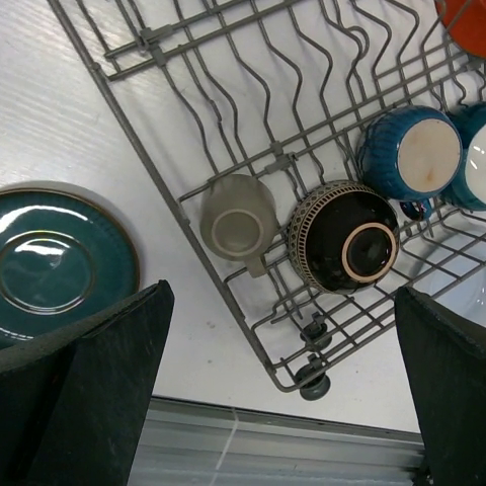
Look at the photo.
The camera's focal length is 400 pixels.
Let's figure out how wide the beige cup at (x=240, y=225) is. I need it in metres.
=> 0.060 m
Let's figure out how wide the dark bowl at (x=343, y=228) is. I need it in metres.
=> 0.097 m
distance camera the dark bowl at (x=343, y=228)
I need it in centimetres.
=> 33.6 cm
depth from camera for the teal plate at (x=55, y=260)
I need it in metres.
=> 0.313 m
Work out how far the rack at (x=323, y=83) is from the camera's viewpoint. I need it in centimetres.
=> 35.4 cm
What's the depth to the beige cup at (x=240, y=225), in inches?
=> 12.0 in
